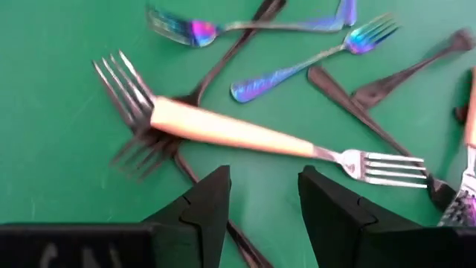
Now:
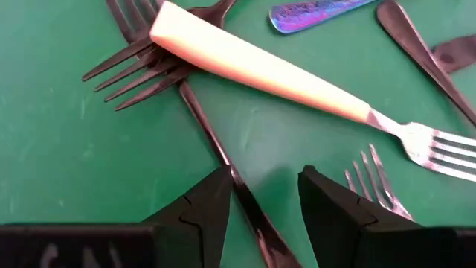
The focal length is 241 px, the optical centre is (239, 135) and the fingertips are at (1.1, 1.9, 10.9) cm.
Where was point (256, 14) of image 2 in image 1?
[221, 92]
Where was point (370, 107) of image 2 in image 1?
[313, 145]
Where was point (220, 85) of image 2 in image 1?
[202, 150]
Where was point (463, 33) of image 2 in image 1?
[375, 78]
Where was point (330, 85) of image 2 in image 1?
[282, 134]
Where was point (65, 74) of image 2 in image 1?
[86, 161]
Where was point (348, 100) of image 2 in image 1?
[296, 143]
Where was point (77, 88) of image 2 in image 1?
[97, 170]
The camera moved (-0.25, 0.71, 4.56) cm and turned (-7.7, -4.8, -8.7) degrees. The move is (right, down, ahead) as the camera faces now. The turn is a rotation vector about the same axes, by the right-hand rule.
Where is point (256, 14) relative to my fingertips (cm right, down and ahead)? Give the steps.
Match in image 1: (221, 92)
Lens distortion: small
With the camera's turn undone = (221, 92) rotated by (7.7, 4.8, 8.7) degrees = (250, 57)
Disparity in y = 57 − 14 = 43 px
Pixels from centre = 57 − 135 = -78 px
Depth = (focal length × move down − pixels from centre × move ahead) / disparity = (241 × 0.71 − (-78) × 4.56) / 43 = (171.11 − (-355.68)) / 43 = 526.79 / 43 = 12.3 cm
Right of the camera = (x − centre x) × depth / focal length = (256 − 239) × 12.3 / 241 = 0.9 cm
Down from the camera = (y − centre y) × depth / focal length = (14 − 135) × 12.3 / 241 = -6.2 cm
From the fingertips = (right, down, depth) − fingertips = (0.9, -6.2, 12.3) − (1.1, 1.9, 10.9) = (-0.2, -8.1, 1.4) cm
Would closing now pinch that exact spot? no
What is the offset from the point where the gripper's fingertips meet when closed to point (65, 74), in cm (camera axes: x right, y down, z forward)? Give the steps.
Match in image 1: (86, 161)
Lens distortion: small
With the camera's turn undone = (86, 161) rotated by (7.7, 4.8, 8.7) degrees = (113, 107)
Disparity in x = 113 − 65 = 48 px
Pixels from centre = 113 − 239 = -126 px
Depth = (focal length × move right − pixels from centre × move ahead) / disparity = (241 × (-0.25) − (-126) × 4.56) / 48 = (-60.25 − (-574.56)) / 48 = 514.31 / 48 = 10.7 cm
Right of the camera = (x − centre x) × depth / focal length = (65 − 239) × 10.7 / 241 = -7.7 cm
Down from the camera = (y − centre y) × depth / focal length = (74 − 135) × 10.7 / 241 = -2.7 cm
From the fingertips = (right, down, depth) − fingertips = (-7.7, -2.7, 10.7) − (1.1, 1.9, 10.9) = (-8.8, -4.6, -0.2) cm
Would closing now pinch that exact spot? no
